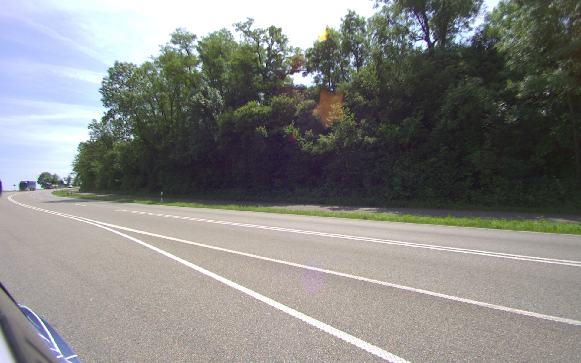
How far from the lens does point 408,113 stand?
69.3ft

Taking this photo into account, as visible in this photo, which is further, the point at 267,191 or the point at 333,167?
the point at 267,191

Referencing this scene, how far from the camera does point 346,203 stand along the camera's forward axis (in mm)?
20924

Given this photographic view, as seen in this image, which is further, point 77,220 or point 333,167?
point 333,167

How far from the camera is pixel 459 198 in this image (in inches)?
682

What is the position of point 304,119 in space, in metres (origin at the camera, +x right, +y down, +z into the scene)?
(1.65, -5.44, 27.48)

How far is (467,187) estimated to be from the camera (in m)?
16.7

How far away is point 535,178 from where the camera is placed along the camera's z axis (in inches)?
627

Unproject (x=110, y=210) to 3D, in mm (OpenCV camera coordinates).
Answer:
(-11436, 1896, 19690)

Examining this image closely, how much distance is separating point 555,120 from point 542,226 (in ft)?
33.7

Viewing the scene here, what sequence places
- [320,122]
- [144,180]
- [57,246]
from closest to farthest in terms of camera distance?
[57,246] < [320,122] < [144,180]

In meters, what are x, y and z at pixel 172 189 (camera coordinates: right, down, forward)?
(-14.87, 1.14, 39.42)

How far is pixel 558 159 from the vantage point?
53.5 feet

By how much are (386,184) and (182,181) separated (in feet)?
88.0

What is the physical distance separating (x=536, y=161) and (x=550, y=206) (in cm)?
456

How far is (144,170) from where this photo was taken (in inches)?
1794

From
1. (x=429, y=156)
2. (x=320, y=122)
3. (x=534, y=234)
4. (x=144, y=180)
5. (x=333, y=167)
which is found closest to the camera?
(x=534, y=234)

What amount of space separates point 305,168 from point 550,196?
15625 mm

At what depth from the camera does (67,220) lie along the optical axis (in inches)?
536

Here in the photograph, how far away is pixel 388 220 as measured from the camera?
11.5 m

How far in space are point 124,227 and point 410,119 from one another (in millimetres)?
15734

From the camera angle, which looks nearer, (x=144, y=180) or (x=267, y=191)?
(x=267, y=191)

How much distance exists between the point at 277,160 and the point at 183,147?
559 inches
